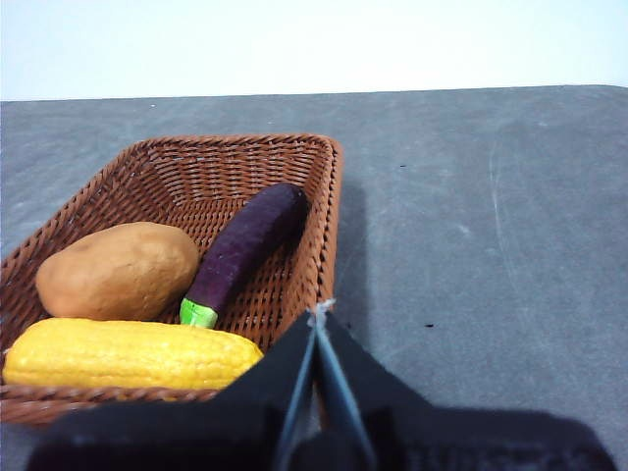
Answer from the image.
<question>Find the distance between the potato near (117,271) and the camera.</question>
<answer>That's 24.9 centimetres.</answer>
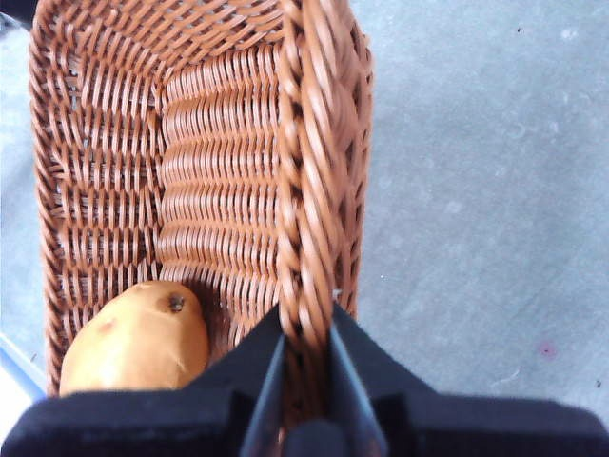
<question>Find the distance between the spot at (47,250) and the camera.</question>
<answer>That's 22.1 centimetres.</answer>
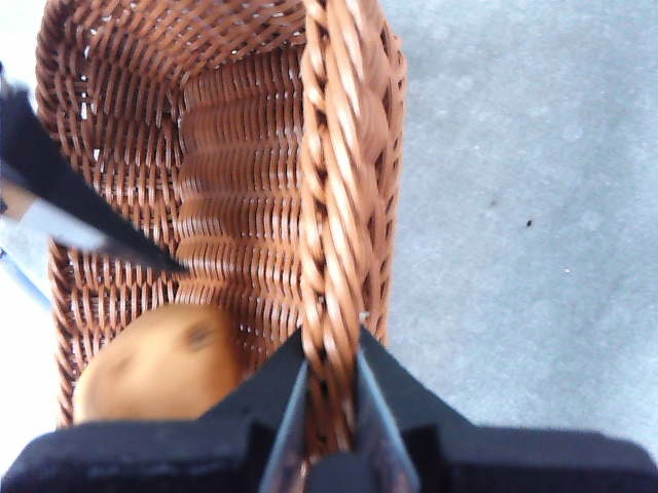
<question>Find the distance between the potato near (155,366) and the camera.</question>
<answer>That's 19.1 centimetres.</answer>
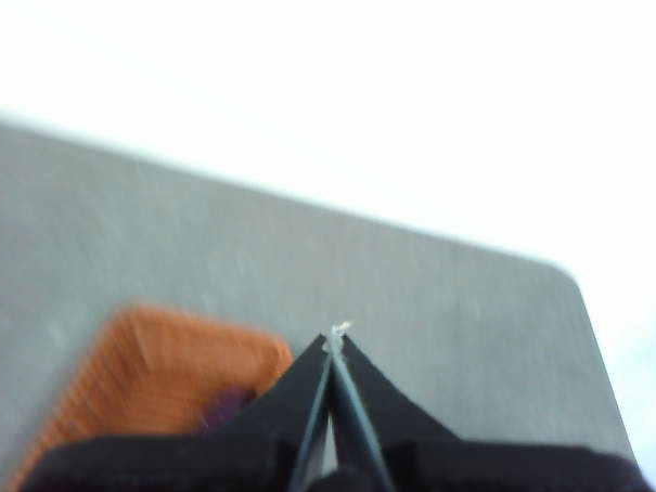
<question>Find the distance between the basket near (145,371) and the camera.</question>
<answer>That's 54.2 centimetres.</answer>
